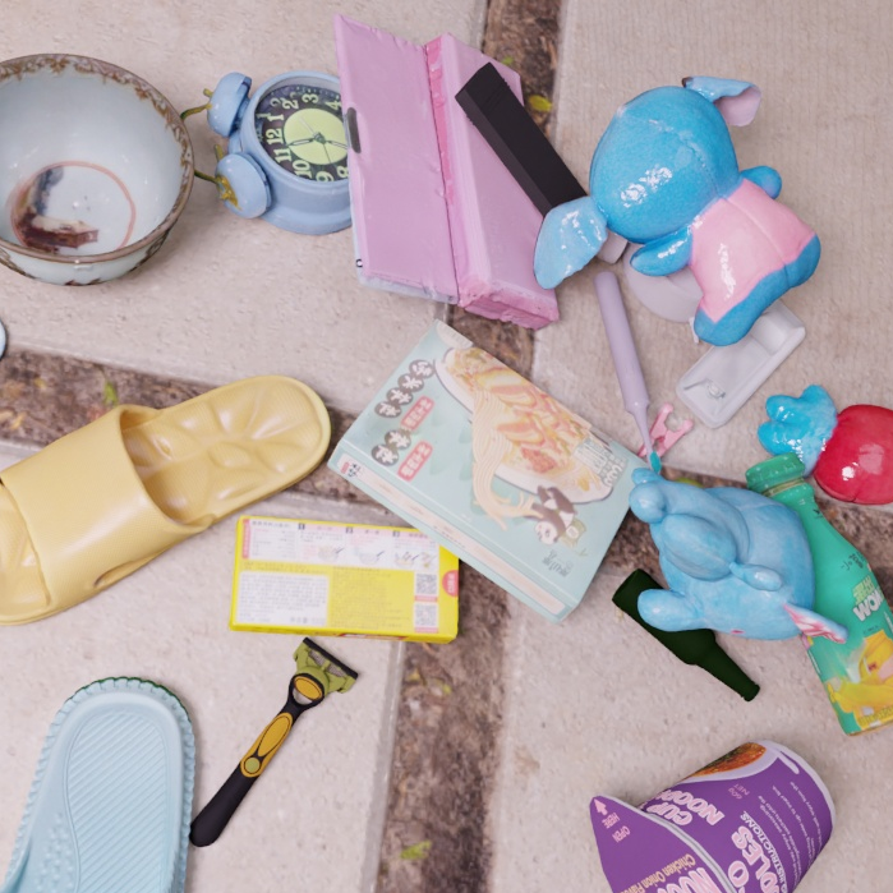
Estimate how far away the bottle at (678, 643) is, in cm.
84.4
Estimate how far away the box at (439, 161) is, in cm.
88.1
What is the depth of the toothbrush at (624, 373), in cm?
88.8
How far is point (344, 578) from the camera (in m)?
0.78
